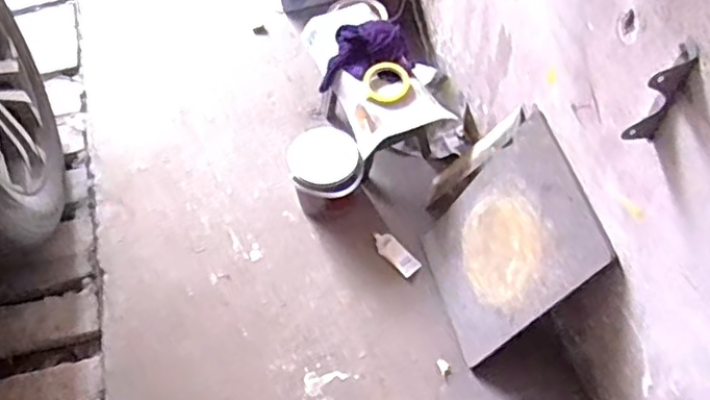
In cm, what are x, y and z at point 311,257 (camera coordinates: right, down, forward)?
(-9.9, 13.2, 147.2)

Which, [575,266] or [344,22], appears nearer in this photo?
[575,266]

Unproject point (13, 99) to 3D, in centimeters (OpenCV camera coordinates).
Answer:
(-81.8, -24.0, 153.8)

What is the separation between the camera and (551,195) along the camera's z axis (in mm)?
1133

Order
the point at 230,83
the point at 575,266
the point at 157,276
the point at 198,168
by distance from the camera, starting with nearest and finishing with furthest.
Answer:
the point at 575,266 → the point at 157,276 → the point at 198,168 → the point at 230,83

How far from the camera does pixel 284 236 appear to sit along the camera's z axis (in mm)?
1499

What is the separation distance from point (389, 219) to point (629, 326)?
0.634 m

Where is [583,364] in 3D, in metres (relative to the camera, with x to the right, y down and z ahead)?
(0.440, 0.316, 1.238)

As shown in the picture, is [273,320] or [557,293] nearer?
[557,293]

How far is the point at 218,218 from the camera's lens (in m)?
1.539

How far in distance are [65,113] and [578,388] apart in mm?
1495

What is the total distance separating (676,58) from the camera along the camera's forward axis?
2.471 feet

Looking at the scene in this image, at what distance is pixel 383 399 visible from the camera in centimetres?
130.8

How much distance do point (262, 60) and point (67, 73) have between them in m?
0.587

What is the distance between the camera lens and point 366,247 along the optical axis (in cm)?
148.2

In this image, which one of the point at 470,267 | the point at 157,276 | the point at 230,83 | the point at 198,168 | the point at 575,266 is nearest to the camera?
the point at 575,266

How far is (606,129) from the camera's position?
956 mm

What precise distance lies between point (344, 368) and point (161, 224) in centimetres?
56.4

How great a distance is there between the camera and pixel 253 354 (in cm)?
137.5

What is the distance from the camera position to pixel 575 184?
1091mm

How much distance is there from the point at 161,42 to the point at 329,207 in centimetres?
84.3

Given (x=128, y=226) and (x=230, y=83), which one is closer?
(x=128, y=226)

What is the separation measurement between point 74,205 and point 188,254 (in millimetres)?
387
